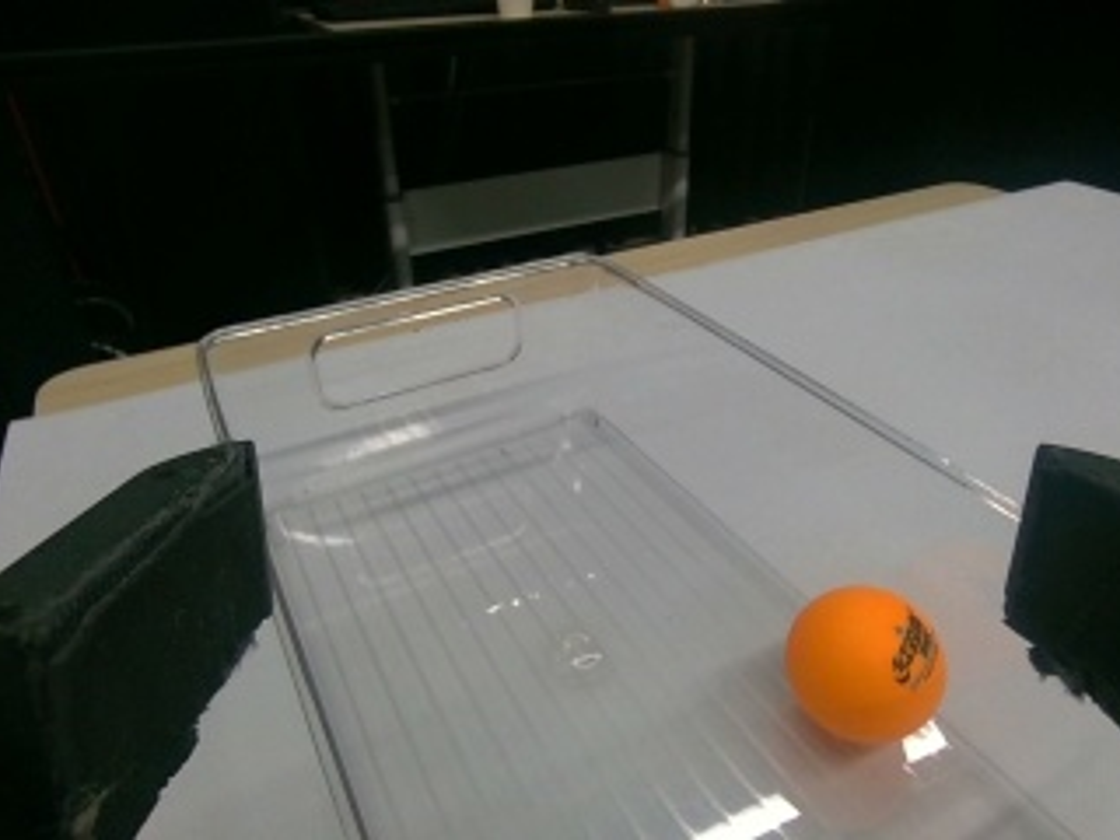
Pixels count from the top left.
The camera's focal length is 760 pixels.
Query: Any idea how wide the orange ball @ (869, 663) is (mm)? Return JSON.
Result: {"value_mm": 39}
